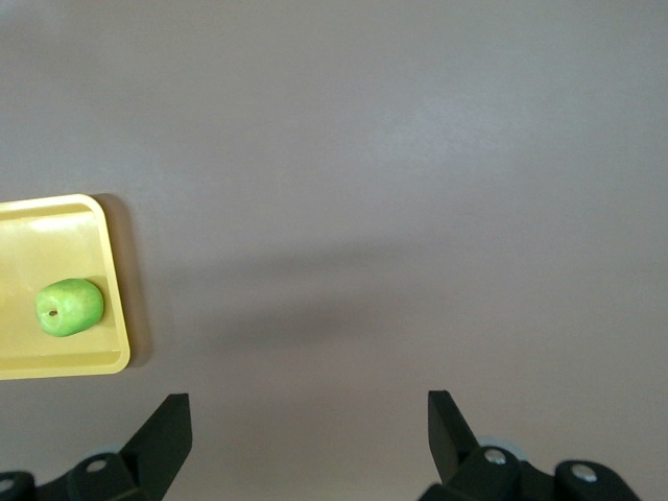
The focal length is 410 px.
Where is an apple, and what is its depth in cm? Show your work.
Position in the image: (70, 305)
Edges: (61, 281), (78, 332)
Size in pixels = √((78 - 61)² + (332 - 281)²) = 54 px
True size ≈ 7.3 cm
Distance from the camera = focal length · true size / size in pixels = 410 · 7.3 / 54 = 55.4 cm
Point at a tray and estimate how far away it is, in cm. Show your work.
Position in the image: (54, 237)
Edges: (55, 196), (65, 375)
Size in pixels = √((65 - 55)² + (375 - 196)²) = 179 px
True size ≈ 26.5 cm
Distance from the camera = focal length · true size / size in pixels = 410 · 26.5 / 179 = 60.7 cm
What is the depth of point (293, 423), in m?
0.591
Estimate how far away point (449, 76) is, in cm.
49.3
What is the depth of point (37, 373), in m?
0.606
